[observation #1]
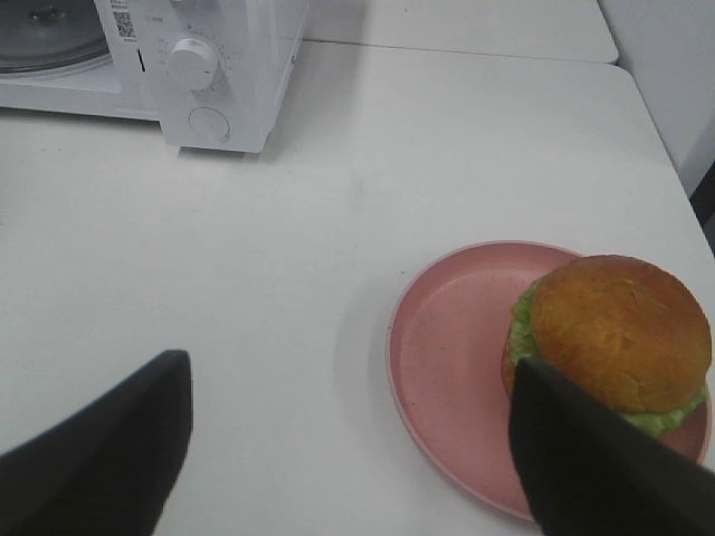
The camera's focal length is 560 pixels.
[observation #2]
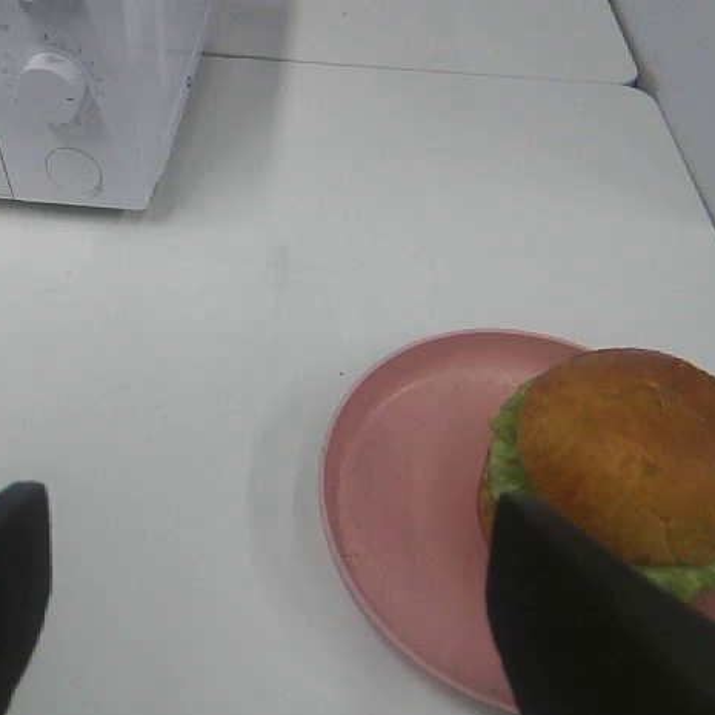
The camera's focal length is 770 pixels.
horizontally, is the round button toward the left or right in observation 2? Left.
